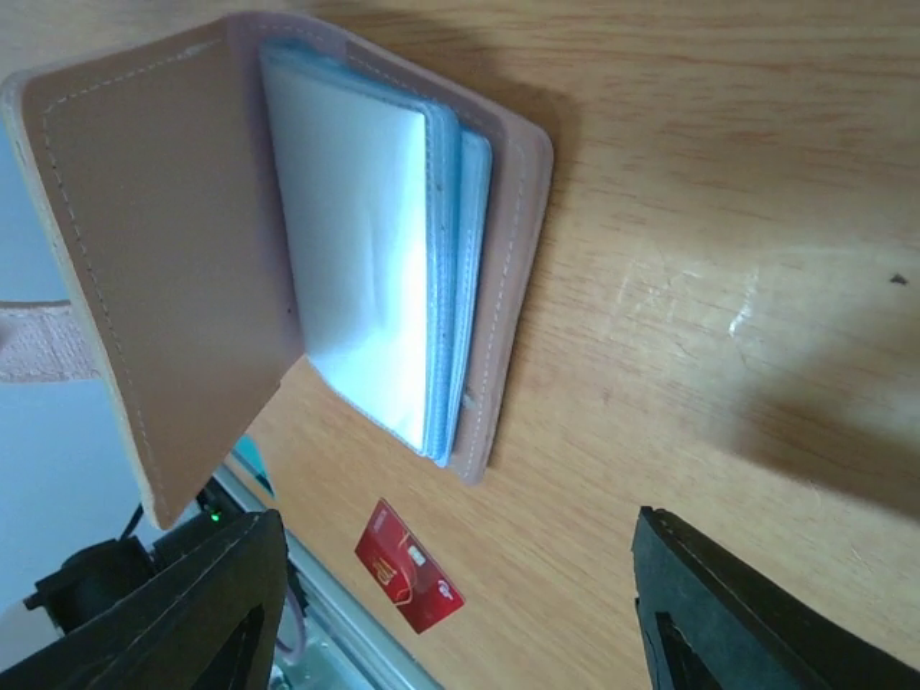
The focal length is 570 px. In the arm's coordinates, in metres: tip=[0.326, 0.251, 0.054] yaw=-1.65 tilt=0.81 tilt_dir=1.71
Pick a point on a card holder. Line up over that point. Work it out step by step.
Card holder: at (151, 161)
Where the gripper would land: (604, 420)
Gap right in the picture ~ -0.077 m
Gap up in the picture ~ 0.049 m
Picture right, in the arm's axes = (cos(yaw), sin(yaw)) = (cos(-1.65), sin(-1.65)) = (-0.079, -0.997)
Picture up, in the arm's axes = (-sin(yaw), cos(yaw)) = (0.997, -0.079)
Move = gap right * picture right + gap up * picture up = -0.077 * (-0.079, -0.997) + 0.049 * (0.997, -0.079) = (0.055, 0.073) m
Target = tip + move = (0.326, 0.251) + (0.055, 0.073) = (0.381, 0.324) m
Length of the move = sqrt(0.055**2 + 0.073**2) = 0.091 m
Lined up to begin with (within 0.02 m)? 0.091 >= 0.02, so no
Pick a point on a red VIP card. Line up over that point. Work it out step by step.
Red VIP card: at (407, 574)
Where the gripper would land: (604, 420)
Gap right in the picture ~ -0.081 m
Gap up in the picture ~ -0.150 m
Picture right, in the arm's axes = (cos(yaw), sin(yaw)) = (cos(-1.65), sin(-1.65)) = (-0.079, -0.997)
Picture up, in the arm's axes = (-sin(yaw), cos(yaw)) = (0.997, -0.079)
Move = gap right * picture right + gap up * picture up = -0.081 * (-0.079, -0.997) + (-0.150) * (0.997, -0.079) = (-0.143, 0.093) m
Target = tip + move = (0.326, 0.251) + (-0.143, 0.093) = (0.183, 0.344) m
Length of the move = sqrt((-0.143)**2 + 0.093**2) = 0.171 m
Lined up to begin with (within 0.02 m)? 0.171 >= 0.02, so no
